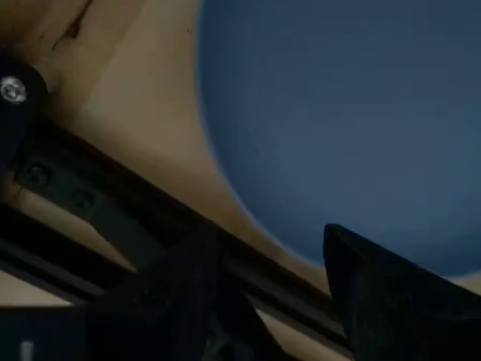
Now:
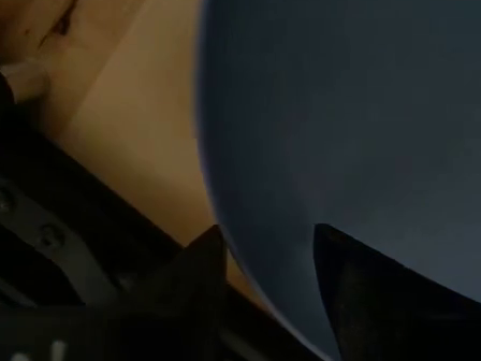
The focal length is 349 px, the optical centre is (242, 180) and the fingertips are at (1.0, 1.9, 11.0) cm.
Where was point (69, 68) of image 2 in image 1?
[78, 66]
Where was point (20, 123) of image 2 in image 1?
[39, 112]
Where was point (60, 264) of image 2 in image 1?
[92, 223]
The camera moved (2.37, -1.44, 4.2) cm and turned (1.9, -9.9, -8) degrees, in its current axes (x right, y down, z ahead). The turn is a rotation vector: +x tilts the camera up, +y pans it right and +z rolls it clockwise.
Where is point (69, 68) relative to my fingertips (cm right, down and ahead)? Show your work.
Same point in image 1: (78, 66)
Lens distortion: small
Without the rotation = (78, 66) rotated by (-1.9, 9.9, 8) degrees = (163, 69)
Shift in x = 163 - 69 = 94 px
Pixels from centre = 163 - 242 = -79 px
Depth = (focal length * move right - pixels from centre * move ahead) / shift = (349 * 2.37 - (-79) * 4.2) / 94 = (827.13 - (-331.8)) / 94 = 1158.93 / 94 = 12.3 cm
Right of the camera = (x - centre x) * depth / focal length = (69 - 242) * 12.3 / 349 = -6.1 cm
Down from the camera = (y - centre y) * depth / focal length = (68 - 180) * 12.3 / 349 = -3.9 cm
From the fingertips = (right, down, depth) - fingertips = (-6.1, -3.9, 12.3) - (1.0, 1.9, 11.0) = (-7.1, -5.8, 1.3) cm
Is that point where the fingertips would close? no
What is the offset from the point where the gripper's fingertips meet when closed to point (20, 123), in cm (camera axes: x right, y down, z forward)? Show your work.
Same point in image 1: (39, 112)
Lens distortion: small
Without the rotation = (39, 112) rotated by (-1.9, 9.9, 8) degrees = (123, 107)
Shift in x = 123 - 20 = 103 px
Pixels from centre = 123 - 242 = -119 px
Depth = (focal length * move right - pixels from centre * move ahead) / shift = (349 * 2.37 - (-119) * 4.2) / 103 = (827.13 - (-499.8)) / 103 = 1326.93 / 103 = 12.9 cm
Right of the camera = (x - centre x) * depth / focal length = (20 - 242) * 12.9 / 349 = -8.2 cm
Down from the camera = (y - centre y) * depth / focal length = (123 - 180) * 12.9 / 349 = -2.1 cm
From the fingertips = (right, down, depth) - fingertips = (-8.2, -2.1, 12.9) - (1.0, 1.9, 11.0) = (-9.2, -4.0, 1.9) cm
Is that point where the fingertips would close? no
